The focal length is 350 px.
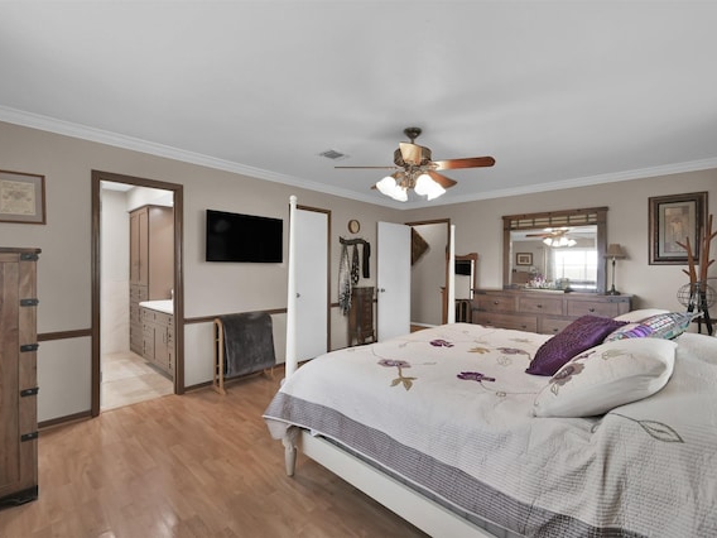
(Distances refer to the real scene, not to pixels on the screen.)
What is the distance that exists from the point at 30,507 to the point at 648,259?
5.73m

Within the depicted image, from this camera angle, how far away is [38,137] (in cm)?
276

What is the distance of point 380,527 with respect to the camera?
5.71 feet

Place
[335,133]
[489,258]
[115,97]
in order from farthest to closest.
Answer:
[489,258], [335,133], [115,97]

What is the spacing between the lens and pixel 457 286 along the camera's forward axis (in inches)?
240

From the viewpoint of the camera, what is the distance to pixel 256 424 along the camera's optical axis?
2.86 metres

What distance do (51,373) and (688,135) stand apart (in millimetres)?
5681

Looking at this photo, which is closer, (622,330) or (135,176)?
(622,330)

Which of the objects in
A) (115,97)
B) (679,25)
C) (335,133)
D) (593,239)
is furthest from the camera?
(593,239)

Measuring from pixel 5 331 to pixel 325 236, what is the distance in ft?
11.1

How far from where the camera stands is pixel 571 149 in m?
3.32

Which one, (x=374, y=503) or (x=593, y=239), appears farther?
(x=593, y=239)

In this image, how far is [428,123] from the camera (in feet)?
8.89

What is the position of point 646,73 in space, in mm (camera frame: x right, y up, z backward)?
(1697, 1146, -2002)

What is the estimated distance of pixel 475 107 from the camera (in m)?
2.46

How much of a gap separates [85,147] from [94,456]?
2.43m

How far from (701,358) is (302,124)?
281 cm

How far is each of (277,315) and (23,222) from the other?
2464 mm

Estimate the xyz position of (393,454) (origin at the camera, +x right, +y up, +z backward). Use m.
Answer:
(0.16, -0.82, -1.53)

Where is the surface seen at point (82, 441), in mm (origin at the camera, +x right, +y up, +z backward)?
(-2044, -1280, -2615)

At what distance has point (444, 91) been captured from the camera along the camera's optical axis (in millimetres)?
2231

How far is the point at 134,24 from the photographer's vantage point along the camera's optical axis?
5.48 ft

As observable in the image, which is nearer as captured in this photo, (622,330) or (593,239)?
(622,330)
